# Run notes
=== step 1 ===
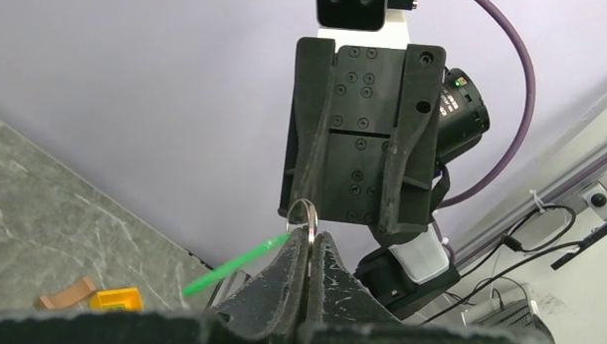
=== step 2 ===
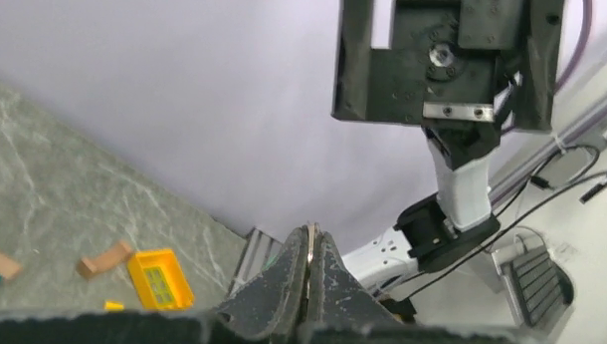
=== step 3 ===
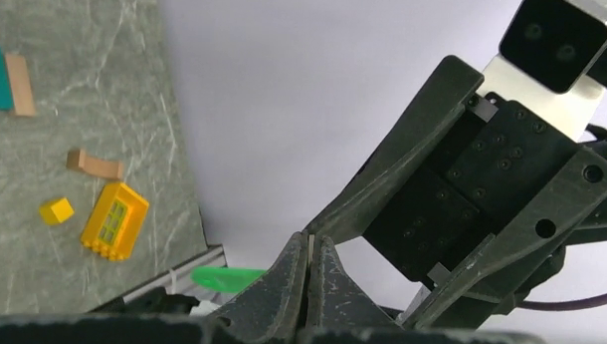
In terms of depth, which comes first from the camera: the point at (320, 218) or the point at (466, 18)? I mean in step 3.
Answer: the point at (320, 218)
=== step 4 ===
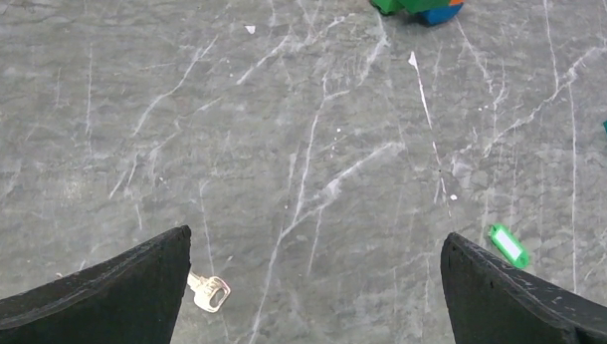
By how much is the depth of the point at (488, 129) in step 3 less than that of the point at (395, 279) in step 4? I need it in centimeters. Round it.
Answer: 15 cm
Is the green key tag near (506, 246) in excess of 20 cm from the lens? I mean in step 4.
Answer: yes
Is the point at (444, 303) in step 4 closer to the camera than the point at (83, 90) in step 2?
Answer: yes
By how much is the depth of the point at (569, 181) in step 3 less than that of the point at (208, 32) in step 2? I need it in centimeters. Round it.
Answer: 57 cm
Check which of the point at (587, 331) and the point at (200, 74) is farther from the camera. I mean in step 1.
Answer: the point at (587, 331)
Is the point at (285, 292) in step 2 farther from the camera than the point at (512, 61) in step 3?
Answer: no
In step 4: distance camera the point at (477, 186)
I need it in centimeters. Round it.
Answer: around 42 cm
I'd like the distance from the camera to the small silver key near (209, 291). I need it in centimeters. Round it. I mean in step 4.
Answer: around 32 cm
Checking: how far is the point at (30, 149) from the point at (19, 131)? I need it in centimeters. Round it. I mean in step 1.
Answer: around 5 cm
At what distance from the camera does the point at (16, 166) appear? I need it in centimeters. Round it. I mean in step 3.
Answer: around 56 cm
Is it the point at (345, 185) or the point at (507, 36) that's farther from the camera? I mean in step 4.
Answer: the point at (507, 36)
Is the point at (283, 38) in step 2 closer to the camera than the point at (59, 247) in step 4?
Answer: no
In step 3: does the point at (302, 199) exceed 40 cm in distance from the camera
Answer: yes
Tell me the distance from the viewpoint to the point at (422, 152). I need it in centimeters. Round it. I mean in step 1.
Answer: around 23 cm
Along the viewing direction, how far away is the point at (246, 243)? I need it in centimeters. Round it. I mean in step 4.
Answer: around 34 cm
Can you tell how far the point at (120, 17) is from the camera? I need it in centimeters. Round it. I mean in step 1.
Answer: around 73 cm
